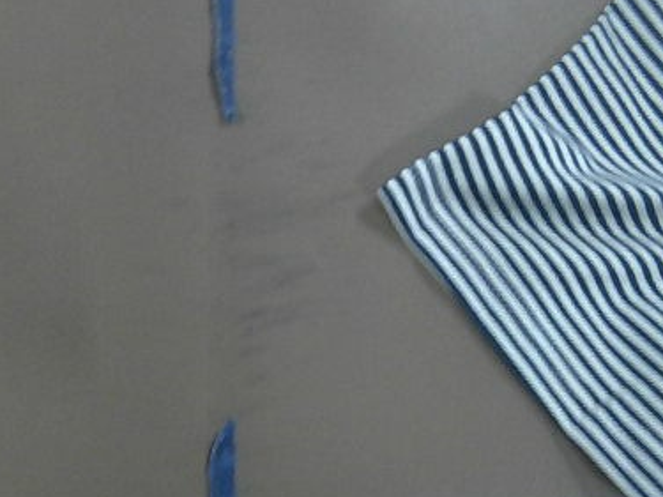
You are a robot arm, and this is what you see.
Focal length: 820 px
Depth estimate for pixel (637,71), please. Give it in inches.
Somewhere near 13.4 in.
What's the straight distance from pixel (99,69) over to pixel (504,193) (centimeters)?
I get 15.4 cm.
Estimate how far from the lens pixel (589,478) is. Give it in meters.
I'd estimate 0.314 m.
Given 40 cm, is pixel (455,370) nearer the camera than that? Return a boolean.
true
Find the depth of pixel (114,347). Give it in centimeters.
Looks like 28.0 cm.
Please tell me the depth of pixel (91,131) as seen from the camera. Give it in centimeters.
I'd say 28.8 cm.
